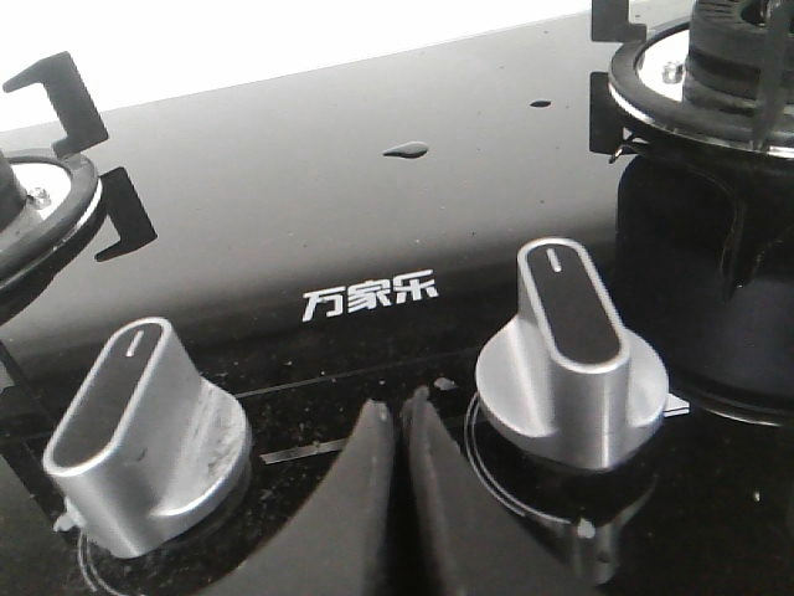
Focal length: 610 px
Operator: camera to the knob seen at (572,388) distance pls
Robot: 4.3 inches
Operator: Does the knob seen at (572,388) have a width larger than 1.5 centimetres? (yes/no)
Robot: Yes
